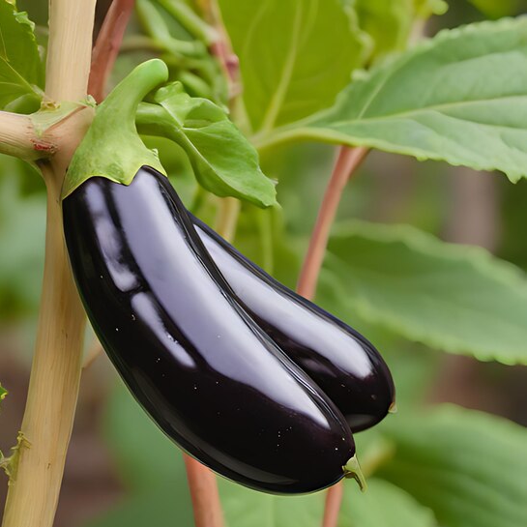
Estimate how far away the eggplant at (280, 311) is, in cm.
88.9
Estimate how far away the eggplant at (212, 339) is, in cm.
83.0
